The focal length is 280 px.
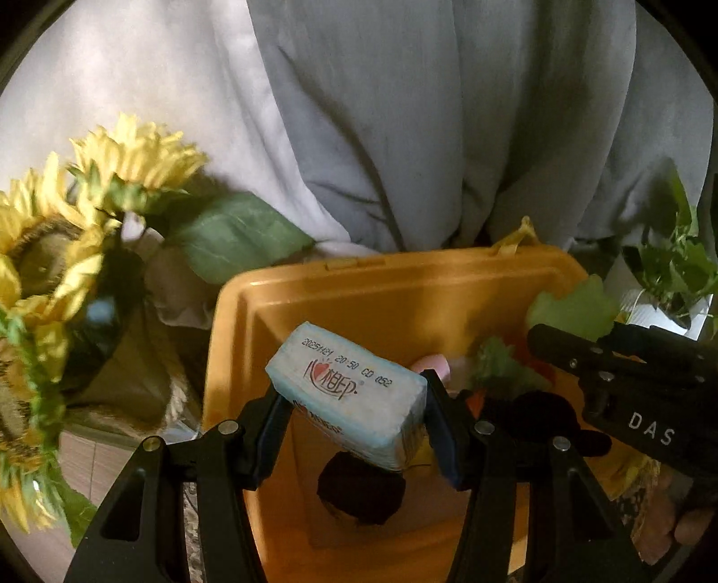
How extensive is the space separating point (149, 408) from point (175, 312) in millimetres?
72

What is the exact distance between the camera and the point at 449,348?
251 millimetres

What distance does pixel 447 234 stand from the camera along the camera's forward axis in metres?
0.262

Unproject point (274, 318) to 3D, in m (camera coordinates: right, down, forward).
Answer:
(-0.055, 0.010, 0.181)

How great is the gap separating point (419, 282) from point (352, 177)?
0.460 feet

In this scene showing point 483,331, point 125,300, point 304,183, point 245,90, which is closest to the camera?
point 125,300

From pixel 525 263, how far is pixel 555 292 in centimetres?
5.1

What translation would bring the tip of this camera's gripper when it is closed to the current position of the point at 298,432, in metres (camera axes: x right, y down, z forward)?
(-0.051, 0.080, 0.094)

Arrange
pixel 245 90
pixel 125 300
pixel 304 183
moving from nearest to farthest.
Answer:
pixel 125 300 → pixel 245 90 → pixel 304 183

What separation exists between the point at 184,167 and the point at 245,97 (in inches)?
4.67

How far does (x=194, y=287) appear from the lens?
169 millimetres

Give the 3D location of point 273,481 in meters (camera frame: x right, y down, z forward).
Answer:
(-0.047, 0.101, 0.129)

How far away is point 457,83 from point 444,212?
0.405 ft

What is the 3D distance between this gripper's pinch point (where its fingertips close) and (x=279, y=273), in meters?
0.084

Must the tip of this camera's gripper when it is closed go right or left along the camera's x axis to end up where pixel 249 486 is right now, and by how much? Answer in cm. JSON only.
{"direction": "left", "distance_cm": 3.0}

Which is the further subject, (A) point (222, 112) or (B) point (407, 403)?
(A) point (222, 112)

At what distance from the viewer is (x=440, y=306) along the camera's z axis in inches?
8.16

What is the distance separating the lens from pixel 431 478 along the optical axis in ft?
0.620

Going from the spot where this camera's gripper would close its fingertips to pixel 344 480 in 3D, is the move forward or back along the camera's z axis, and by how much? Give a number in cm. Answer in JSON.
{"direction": "forward", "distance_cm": 2.2}

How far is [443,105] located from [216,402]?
0.227m

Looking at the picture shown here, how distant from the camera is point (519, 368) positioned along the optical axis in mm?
200

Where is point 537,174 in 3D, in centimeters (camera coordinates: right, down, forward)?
(16.3, -11.6, 18.6)

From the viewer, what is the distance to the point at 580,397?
179 millimetres

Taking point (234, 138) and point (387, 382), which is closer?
point (387, 382)

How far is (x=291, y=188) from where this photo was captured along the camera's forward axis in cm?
25.3

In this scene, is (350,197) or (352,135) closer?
(352,135)

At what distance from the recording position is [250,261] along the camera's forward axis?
170 millimetres
